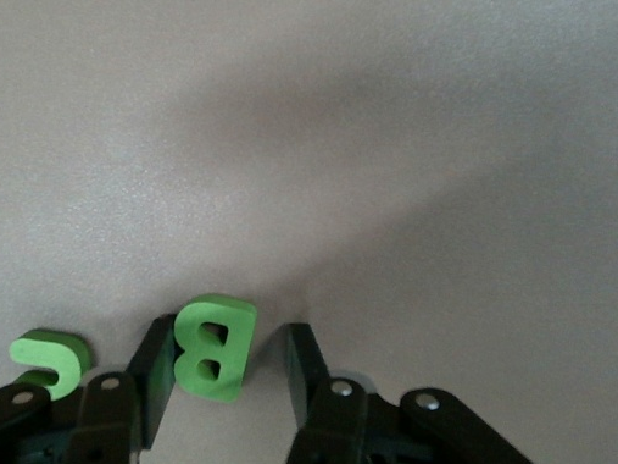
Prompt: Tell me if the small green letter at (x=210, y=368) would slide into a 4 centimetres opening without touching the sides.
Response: yes

